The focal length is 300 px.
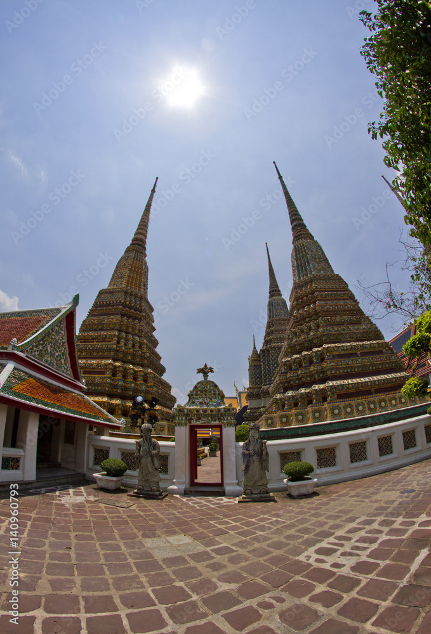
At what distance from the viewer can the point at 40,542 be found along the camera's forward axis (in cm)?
405

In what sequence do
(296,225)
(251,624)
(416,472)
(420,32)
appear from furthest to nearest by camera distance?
(296,225) → (416,472) → (420,32) → (251,624)

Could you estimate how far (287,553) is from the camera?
382 cm

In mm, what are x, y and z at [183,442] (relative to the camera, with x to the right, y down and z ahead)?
(-860, 3397, 8227)

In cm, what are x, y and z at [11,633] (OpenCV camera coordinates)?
(-151, 234, 224)

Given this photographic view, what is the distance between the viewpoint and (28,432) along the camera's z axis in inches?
299

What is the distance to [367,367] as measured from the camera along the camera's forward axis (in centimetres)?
1541

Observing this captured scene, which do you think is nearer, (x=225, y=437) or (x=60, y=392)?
(x=225, y=437)

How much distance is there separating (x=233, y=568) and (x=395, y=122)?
20.3 ft

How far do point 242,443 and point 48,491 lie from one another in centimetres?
472

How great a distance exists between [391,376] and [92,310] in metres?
19.0

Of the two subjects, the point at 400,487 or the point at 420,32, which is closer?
the point at 420,32

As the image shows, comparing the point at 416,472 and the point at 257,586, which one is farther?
the point at 416,472

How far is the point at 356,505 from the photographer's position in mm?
5449

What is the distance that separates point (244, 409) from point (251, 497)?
3899 centimetres

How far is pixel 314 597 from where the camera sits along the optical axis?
2771mm

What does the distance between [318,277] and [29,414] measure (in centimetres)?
1792

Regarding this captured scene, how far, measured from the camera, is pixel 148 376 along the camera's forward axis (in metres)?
19.6

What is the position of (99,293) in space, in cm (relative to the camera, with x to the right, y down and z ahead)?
(-861, -173, 2262)

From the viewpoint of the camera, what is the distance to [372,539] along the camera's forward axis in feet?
12.6

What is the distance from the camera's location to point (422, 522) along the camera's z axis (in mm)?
3938

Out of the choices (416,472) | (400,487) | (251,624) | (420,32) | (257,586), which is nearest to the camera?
(251,624)

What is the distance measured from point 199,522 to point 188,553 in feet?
4.84
